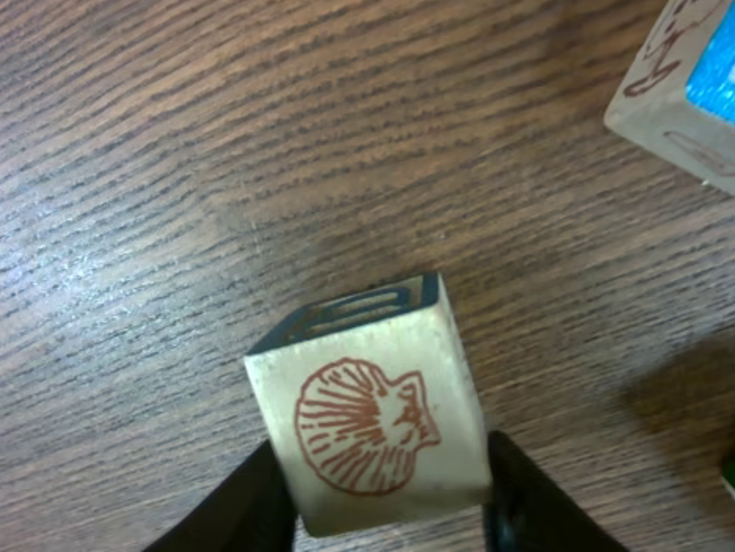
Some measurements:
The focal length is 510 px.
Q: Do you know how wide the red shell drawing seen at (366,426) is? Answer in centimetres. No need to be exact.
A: Roughly 2 centimetres
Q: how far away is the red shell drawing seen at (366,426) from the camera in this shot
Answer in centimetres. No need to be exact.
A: Roughly 7 centimetres
